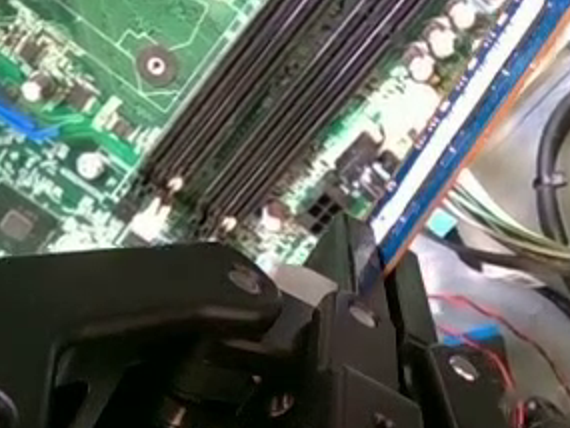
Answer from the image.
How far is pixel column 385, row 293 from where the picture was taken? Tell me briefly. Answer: Around 13.7 cm.
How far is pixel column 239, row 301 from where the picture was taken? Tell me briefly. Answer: Around 10.8 cm.
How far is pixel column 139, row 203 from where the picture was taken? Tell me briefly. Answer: Around 24.3 cm.
